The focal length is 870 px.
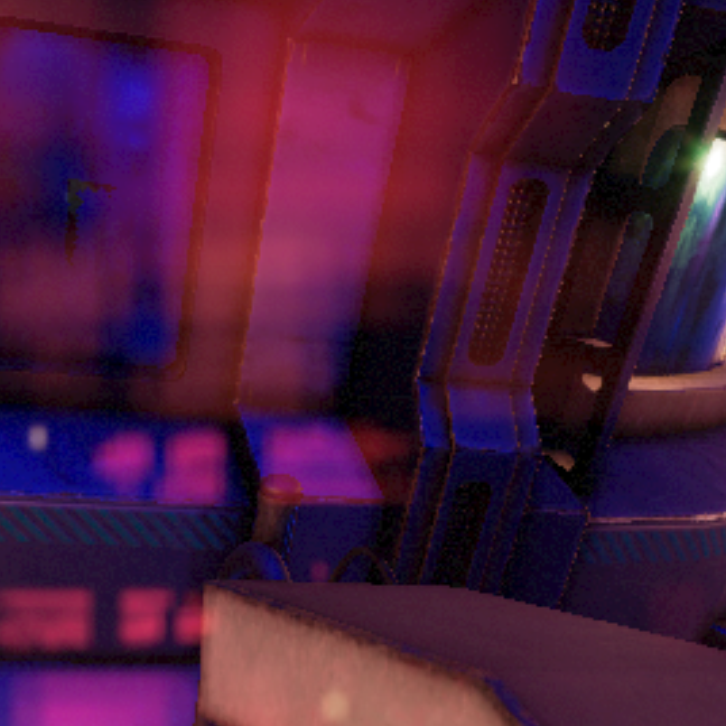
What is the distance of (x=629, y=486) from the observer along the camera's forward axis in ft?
12.6

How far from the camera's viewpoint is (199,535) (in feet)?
9.62

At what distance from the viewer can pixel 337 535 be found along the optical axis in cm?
297

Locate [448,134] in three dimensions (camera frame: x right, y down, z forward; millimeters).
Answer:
(215, -647, 2931)

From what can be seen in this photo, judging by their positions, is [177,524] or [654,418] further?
[654,418]

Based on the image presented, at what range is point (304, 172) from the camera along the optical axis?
3198 mm

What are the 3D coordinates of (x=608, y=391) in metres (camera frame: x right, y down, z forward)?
(0.87, 0.15, 3.57)

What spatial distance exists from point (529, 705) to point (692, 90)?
3.59 meters

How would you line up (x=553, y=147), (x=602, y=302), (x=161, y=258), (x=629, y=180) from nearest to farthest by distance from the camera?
(x=553, y=147)
(x=161, y=258)
(x=629, y=180)
(x=602, y=302)

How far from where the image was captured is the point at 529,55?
2.62 metres

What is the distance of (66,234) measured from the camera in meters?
3.23

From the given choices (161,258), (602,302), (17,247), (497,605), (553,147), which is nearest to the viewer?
(497,605)

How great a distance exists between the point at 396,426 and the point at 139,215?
4.11 feet

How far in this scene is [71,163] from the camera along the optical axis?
318cm

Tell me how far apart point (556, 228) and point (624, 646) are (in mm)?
2222

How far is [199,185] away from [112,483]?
1142 millimetres

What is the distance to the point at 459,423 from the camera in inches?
113

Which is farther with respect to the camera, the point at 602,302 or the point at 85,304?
the point at 602,302

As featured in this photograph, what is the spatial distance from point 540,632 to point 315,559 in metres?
2.14

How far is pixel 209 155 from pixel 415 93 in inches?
27.9

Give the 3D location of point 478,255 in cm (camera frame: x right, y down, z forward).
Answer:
(31, -29, 286)

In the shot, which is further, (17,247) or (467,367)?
(17,247)

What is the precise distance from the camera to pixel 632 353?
353 cm
